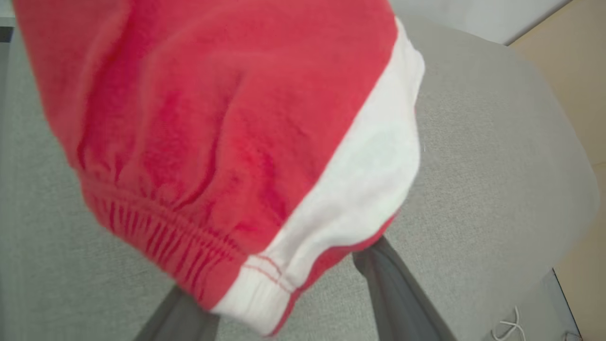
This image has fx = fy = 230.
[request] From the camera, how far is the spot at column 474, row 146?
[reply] 255 mm
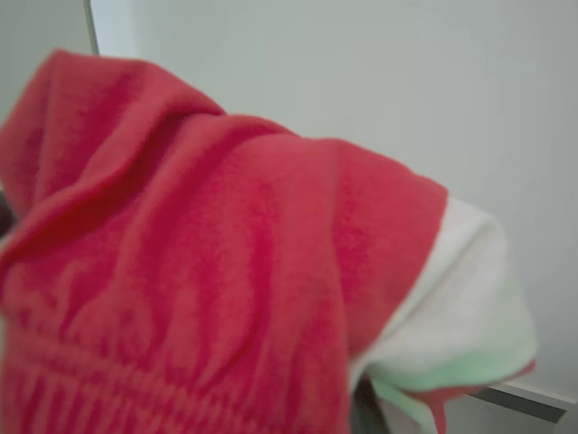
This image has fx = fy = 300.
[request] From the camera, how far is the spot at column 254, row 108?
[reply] 709 mm
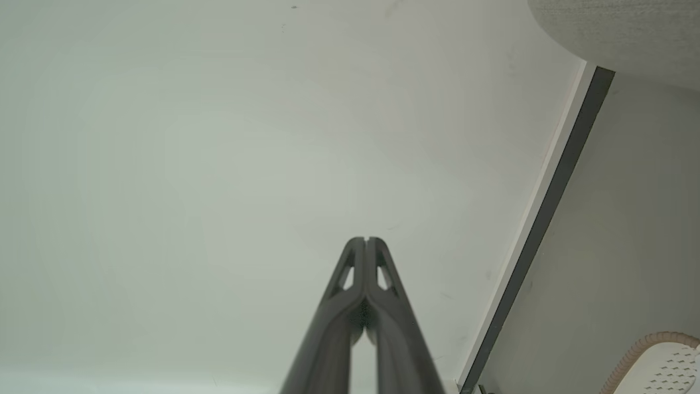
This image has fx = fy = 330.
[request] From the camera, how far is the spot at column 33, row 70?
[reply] 596 mm
